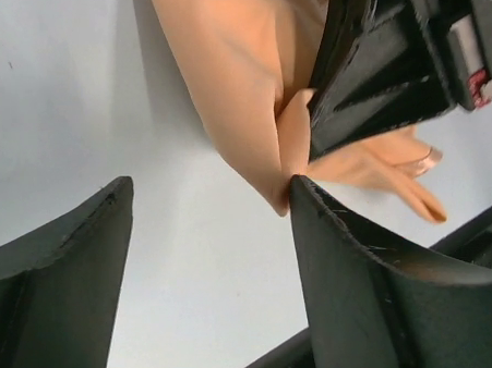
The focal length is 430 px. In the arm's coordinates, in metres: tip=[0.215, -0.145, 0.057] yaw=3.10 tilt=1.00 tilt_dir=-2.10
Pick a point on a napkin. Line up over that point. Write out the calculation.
Napkin: pixel (223, 46)
Going straight down, the gripper lands at: (146, 171)
Error right in the image ≈ 0.013 m
Error up in the image ≈ 0.051 m
Image right, in the arm's axes = (cos(yaw), sin(yaw)) = (cos(3.10), sin(3.10)) = (-0.999, 0.042)
Image up, in the arm's axes = (-sin(yaw), cos(yaw)) = (-0.042, -0.999)
Move = error right × image right + error up × image up = 0.013 × (-0.999, 0.042) + 0.051 × (-0.042, -0.999) = (-0.015, -0.050) m
New position = tip + move = (0.215, -0.145) + (-0.015, -0.050) = (0.200, -0.195) m
Distance to move = √((-0.015)² + (-0.050)²) = 0.052 m
Lined up already (within 0.02 m)? 0.052 ≥ 0.02, so no
